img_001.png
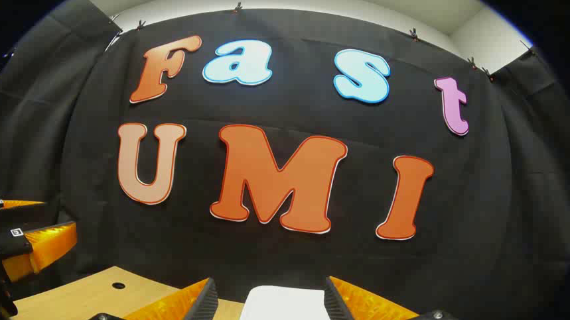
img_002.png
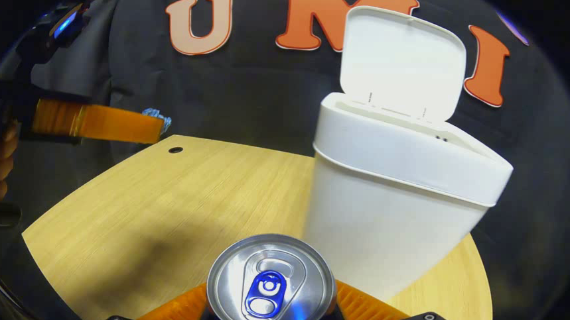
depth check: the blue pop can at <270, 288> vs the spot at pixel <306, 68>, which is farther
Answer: The spot at pixel <306, 68>.
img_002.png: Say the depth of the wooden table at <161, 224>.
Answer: About 33.4 cm.
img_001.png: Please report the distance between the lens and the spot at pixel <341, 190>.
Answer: About 56.7 cm.
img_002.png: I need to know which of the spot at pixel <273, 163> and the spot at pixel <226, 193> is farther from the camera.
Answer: The spot at pixel <273, 163>.
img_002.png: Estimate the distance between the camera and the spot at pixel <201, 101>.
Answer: About 63.3 cm.
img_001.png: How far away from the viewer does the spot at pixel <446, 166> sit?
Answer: About 57.9 cm.
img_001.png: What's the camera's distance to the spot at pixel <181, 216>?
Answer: About 56.0 cm.
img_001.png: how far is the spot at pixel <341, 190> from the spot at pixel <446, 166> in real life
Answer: About 41.1 cm.
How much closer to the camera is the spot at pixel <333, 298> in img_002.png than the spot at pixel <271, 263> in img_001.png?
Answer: 45.6 cm.
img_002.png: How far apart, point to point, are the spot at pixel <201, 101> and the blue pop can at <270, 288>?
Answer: About 67.1 cm.
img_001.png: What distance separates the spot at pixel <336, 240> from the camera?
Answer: About 55.1 cm.
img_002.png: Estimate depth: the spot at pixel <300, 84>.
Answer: About 51.1 cm.
